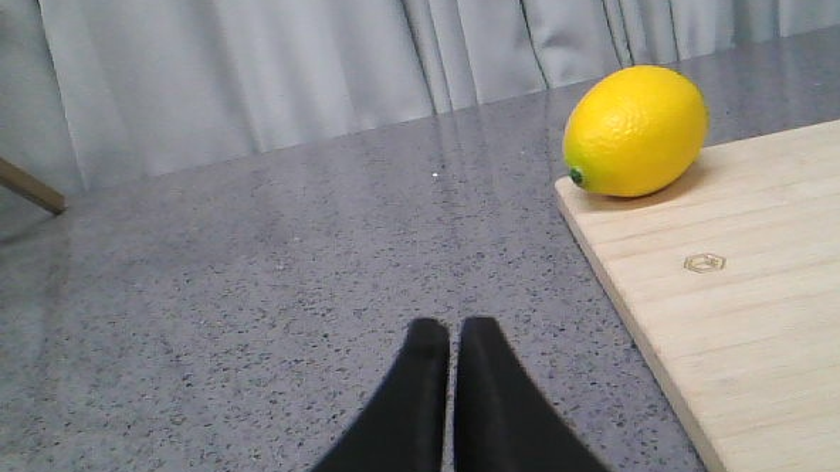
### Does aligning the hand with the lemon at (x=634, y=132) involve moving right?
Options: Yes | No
Yes

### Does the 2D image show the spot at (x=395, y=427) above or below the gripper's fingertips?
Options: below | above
below

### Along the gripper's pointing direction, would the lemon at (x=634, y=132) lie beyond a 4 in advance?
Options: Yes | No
Yes

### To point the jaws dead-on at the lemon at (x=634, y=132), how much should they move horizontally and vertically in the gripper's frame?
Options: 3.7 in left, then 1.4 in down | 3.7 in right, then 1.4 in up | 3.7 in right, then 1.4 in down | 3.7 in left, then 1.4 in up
3.7 in right, then 1.4 in down

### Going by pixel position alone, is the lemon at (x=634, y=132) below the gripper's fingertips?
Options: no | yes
no

